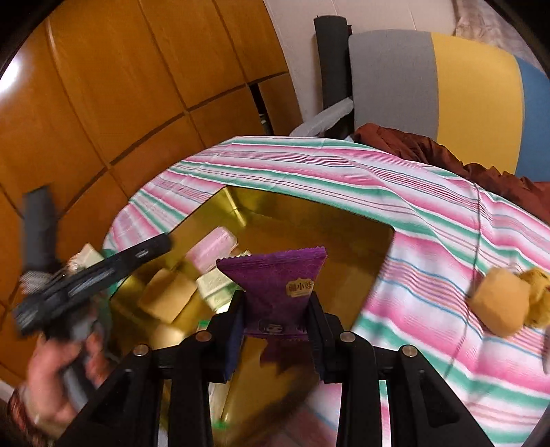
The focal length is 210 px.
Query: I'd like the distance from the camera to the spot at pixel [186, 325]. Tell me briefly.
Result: Maybe 23.3 cm.
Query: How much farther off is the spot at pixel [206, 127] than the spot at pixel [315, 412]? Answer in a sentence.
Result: The spot at pixel [206, 127] sits 67.6 cm further back.
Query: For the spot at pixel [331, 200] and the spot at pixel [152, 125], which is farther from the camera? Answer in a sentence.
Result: It would be the spot at pixel [152, 125].
